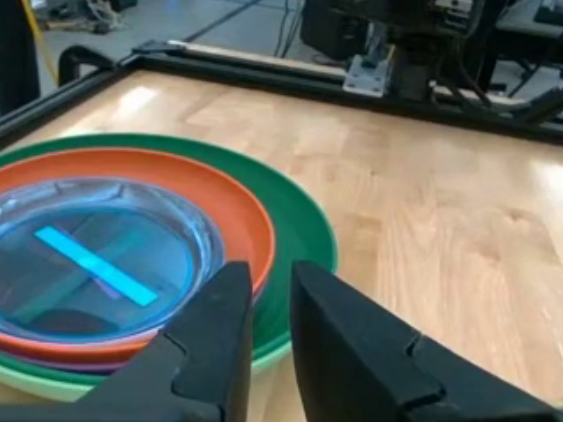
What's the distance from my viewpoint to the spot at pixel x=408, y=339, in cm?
about 7 centimeters
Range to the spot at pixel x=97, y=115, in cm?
about 61 centimeters
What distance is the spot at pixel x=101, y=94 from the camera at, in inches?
about 27 inches
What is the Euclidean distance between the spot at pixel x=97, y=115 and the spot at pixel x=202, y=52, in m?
about 0.27 meters
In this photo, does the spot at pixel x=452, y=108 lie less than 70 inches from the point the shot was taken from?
yes
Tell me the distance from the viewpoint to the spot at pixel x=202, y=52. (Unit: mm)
about 835 millimeters
